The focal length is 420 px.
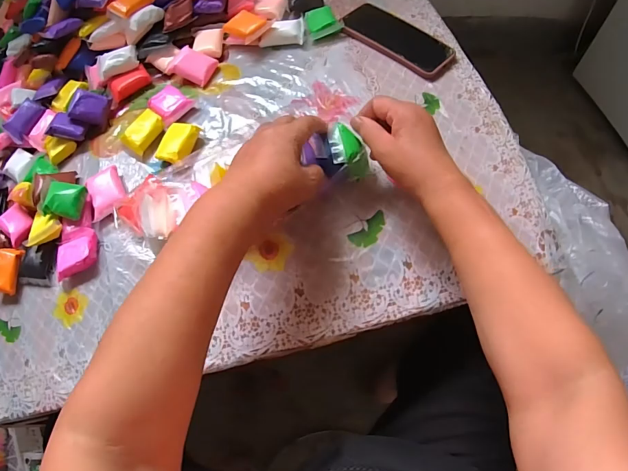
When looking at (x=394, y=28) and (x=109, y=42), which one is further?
(x=394, y=28)

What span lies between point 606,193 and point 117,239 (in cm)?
153.1

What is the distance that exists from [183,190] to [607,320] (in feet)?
1.830

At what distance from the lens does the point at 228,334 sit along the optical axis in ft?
1.396

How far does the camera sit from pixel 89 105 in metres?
0.520

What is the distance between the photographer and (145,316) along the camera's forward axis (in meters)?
0.252

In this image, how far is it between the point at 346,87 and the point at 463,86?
0.165m

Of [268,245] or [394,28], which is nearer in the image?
[268,245]

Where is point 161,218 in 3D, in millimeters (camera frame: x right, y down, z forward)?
(-156, -21, 414)

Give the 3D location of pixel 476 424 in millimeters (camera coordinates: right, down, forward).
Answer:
(188, 212, 425)

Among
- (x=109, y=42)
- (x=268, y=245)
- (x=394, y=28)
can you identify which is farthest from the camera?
(x=394, y=28)

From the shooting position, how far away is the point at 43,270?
0.451 m

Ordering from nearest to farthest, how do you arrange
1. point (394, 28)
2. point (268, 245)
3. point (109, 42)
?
point (268, 245)
point (109, 42)
point (394, 28)

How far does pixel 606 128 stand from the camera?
139.9cm

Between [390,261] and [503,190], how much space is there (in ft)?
0.577

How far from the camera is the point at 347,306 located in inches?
16.96

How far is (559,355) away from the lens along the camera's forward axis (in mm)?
250

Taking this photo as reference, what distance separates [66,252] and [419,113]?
0.425 m

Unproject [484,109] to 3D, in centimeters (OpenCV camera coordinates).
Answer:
(22.7, -18.0, 53.0)

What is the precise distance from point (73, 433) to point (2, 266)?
1.205 ft

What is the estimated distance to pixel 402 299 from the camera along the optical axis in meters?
0.432

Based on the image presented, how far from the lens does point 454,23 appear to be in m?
1.299
